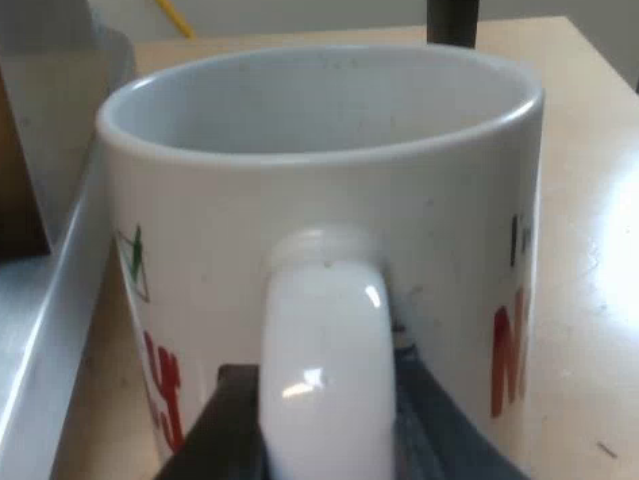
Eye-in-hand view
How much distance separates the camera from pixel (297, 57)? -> Around 183mm
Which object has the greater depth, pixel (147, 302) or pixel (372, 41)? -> Pixel (372, 41)
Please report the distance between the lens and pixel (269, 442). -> Around 93mm
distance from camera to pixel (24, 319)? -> Around 224mm
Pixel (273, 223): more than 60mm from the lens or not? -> Yes
